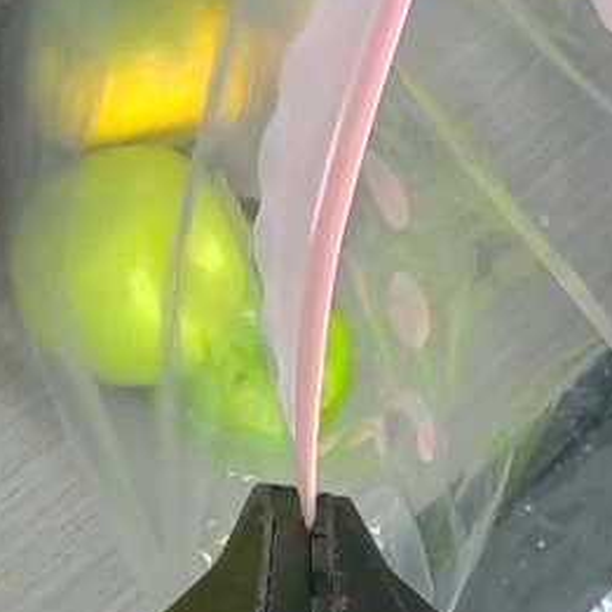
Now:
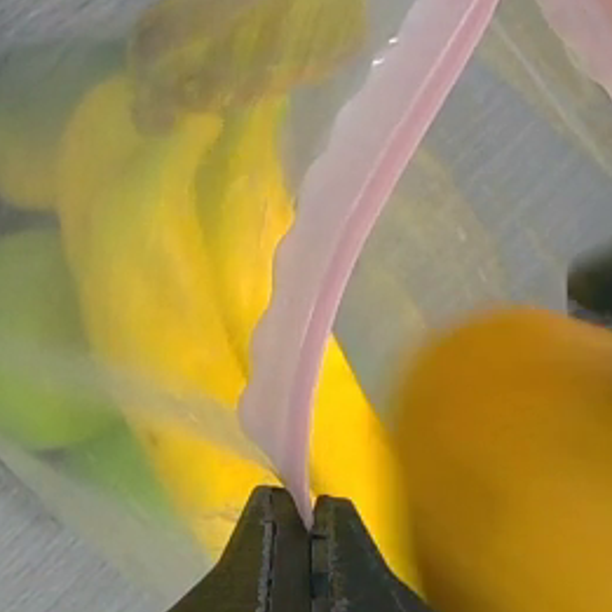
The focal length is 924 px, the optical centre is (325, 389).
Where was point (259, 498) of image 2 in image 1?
on the gripper
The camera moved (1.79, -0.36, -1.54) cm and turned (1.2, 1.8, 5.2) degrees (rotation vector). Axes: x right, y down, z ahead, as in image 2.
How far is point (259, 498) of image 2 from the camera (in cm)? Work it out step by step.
In image 1: it moves with the camera, so can't triangulate
Estimated depth ≈ 14.0 cm
